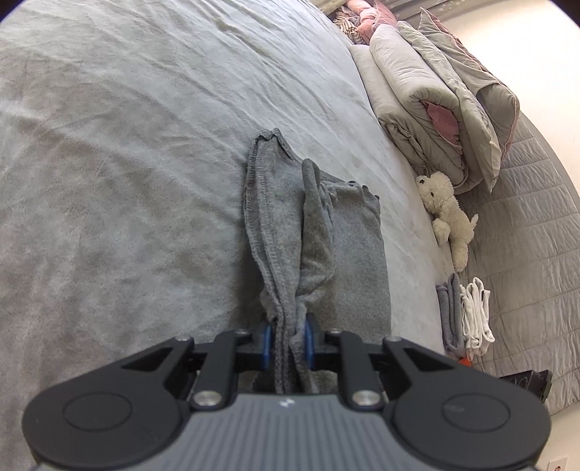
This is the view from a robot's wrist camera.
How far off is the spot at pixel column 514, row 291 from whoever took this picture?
I'd estimate 66.0 cm.
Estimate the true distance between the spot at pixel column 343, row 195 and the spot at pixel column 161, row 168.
Somewhere around 18.8 cm.
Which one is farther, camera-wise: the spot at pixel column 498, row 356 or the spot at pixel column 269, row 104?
The farther one is the spot at pixel column 498, row 356.
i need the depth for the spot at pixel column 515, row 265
The depth is 68.4 cm.
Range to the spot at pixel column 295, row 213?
Close to 18.4 cm.
